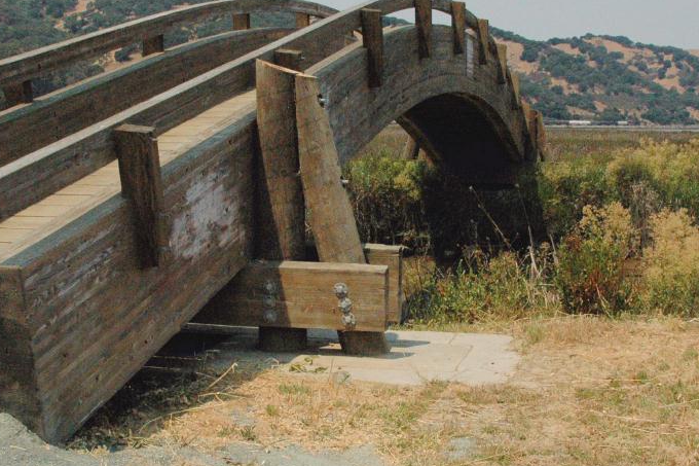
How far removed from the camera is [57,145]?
180 inches

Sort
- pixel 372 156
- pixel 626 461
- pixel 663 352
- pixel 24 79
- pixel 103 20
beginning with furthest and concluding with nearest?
pixel 103 20
pixel 372 156
pixel 24 79
pixel 663 352
pixel 626 461

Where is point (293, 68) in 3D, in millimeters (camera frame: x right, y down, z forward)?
(-422, -1236, 6881)

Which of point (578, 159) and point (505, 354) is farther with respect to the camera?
point (578, 159)

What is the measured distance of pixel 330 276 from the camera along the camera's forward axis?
6.03 metres

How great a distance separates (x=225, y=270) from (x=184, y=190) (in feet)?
2.60

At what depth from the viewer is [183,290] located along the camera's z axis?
209 inches

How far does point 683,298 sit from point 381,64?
3.39 meters

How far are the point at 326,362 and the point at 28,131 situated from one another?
3.16m

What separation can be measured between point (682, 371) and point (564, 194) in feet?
36.6

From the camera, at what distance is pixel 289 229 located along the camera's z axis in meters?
6.40

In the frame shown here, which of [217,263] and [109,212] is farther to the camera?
[217,263]

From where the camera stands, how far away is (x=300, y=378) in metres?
5.32

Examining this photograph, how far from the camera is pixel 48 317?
3911 millimetres

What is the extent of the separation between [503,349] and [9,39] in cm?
6713

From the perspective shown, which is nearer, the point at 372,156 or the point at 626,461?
the point at 626,461

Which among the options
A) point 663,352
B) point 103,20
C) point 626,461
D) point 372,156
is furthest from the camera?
point 103,20

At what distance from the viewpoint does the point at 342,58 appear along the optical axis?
26.2 ft

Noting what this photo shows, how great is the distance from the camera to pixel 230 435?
4240 millimetres

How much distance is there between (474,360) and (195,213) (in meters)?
1.98

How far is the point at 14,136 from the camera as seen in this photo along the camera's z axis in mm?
6982

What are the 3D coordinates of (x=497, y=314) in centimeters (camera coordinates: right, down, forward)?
(133, 74, 841)

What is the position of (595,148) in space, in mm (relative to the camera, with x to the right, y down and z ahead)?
(6960, -2392, 26359)
